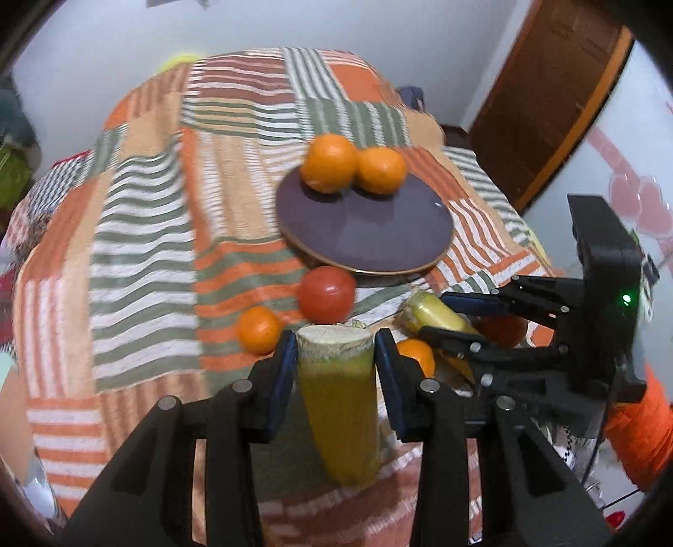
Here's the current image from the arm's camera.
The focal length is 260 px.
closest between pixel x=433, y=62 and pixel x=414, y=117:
pixel x=414, y=117
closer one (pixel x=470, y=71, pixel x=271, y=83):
pixel x=271, y=83
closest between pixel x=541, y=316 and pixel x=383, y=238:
pixel x=541, y=316
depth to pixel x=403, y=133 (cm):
44.7
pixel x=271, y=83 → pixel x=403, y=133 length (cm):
27.5
